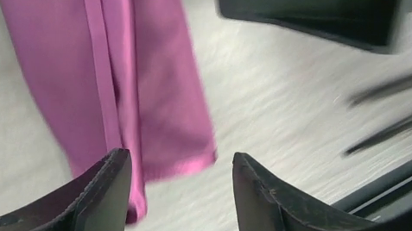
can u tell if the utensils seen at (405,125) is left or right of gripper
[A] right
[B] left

A

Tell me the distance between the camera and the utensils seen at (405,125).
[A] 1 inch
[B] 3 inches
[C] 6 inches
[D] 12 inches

D

